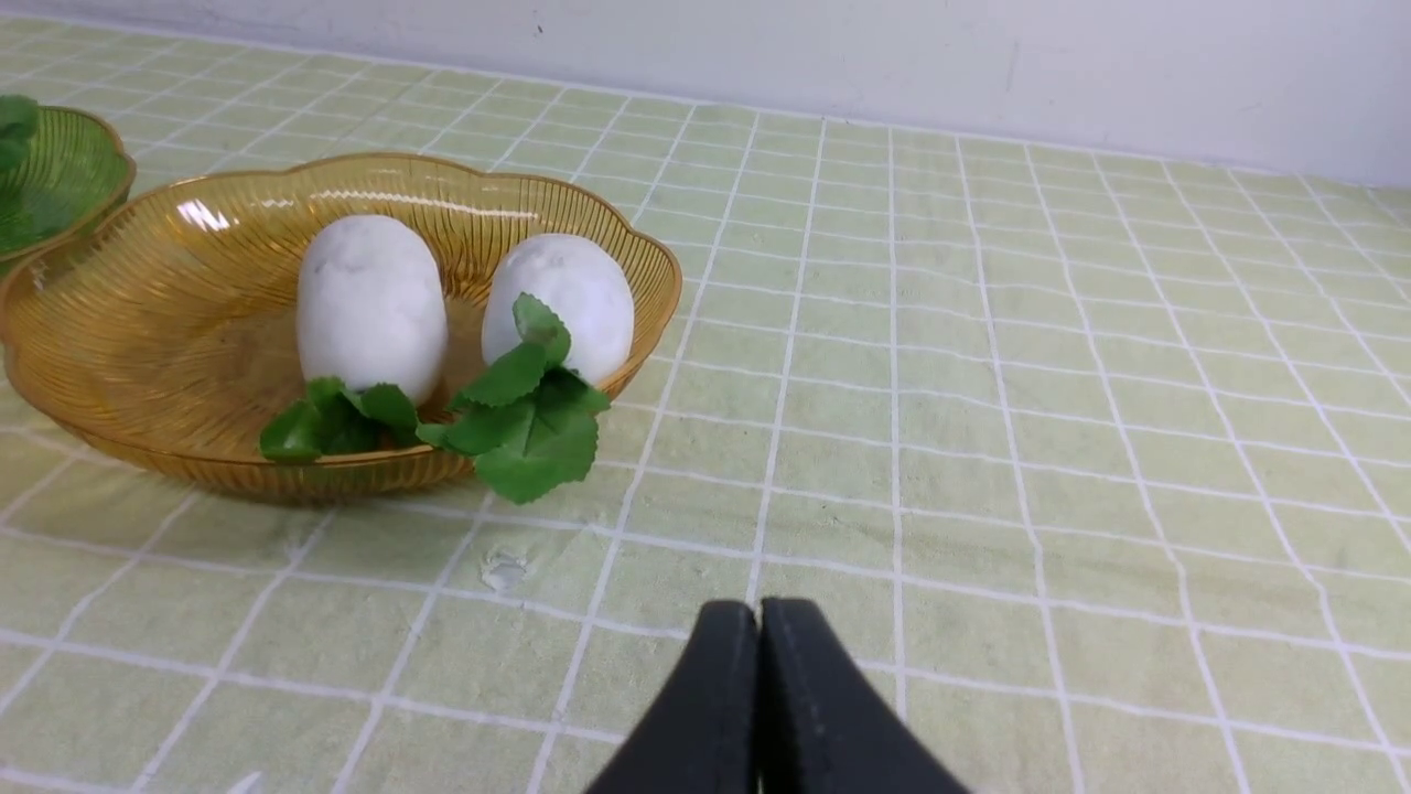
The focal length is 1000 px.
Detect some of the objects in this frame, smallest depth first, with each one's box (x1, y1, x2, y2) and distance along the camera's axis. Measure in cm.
- green leaf sprig: [259, 293, 610, 505], 32.0 cm
- white oval object: [482, 234, 635, 385], 35.8 cm
- white oval object: [297, 215, 449, 405], 36.1 cm
- amber plastic bowl: [0, 153, 682, 502], 41.6 cm
- green bowl: [0, 106, 137, 276], 48.5 cm
- green leaf sprig: [0, 95, 40, 172], 48.6 cm

